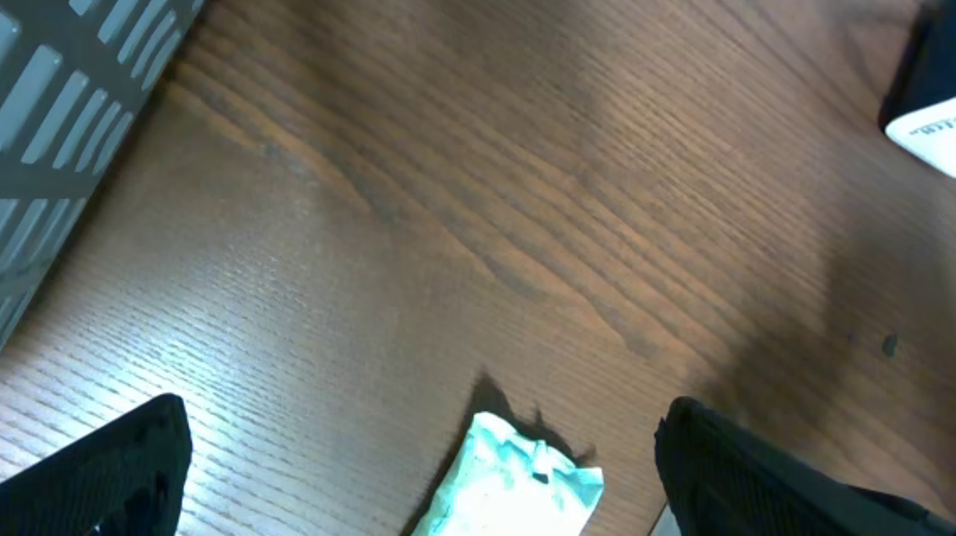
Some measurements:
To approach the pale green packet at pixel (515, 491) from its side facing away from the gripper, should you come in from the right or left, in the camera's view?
right
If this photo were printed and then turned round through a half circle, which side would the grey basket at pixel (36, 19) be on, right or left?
right
